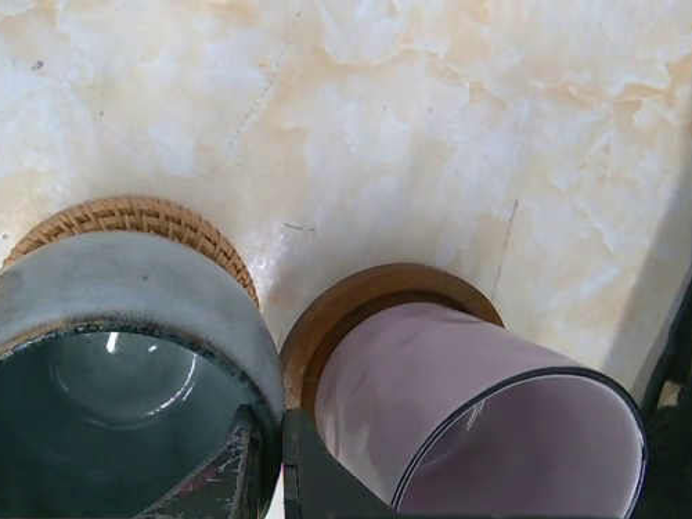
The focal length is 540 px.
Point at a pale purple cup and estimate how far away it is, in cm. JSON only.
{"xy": [453, 415], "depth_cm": 14.4}
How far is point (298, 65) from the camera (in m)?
0.194
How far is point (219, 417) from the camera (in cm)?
18.3
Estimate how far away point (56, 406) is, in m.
0.181
